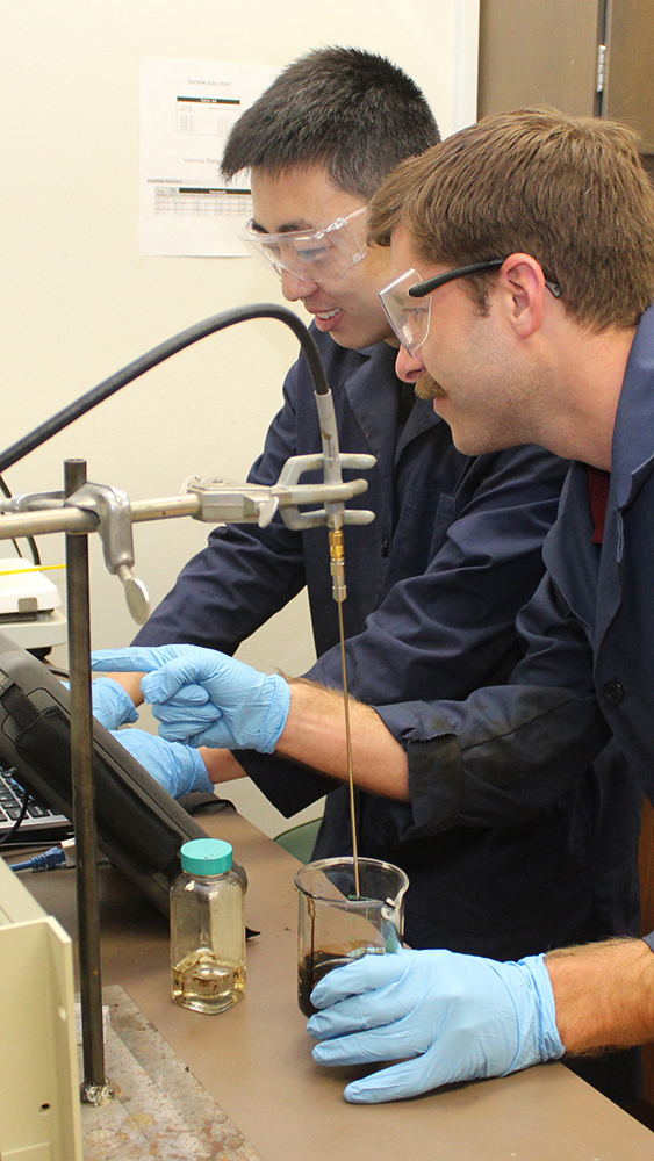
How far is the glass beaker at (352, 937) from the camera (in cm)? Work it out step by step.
Endpoints: (313, 862), (313, 1014)
Physical size ≈ 13.4 cm
Size in the image = 1014 − 862 = 152 px
Focal length ≈ 1000 px
Distance = focal length × physical size ÷ size in the image = 1000 × 13.4 ÷ 152 = 88.2 cm
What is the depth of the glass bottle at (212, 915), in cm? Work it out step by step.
Endpoints: (206, 838), (210, 1014)
Physical size ≈ 16.2 cm
Size in the image = √((210 − 206)² + (1014 − 838)²) = 176 px
Distance = focal length × physical size ÷ size in the image = 1000 × 16.2 ÷ 176 = 92.0 cm
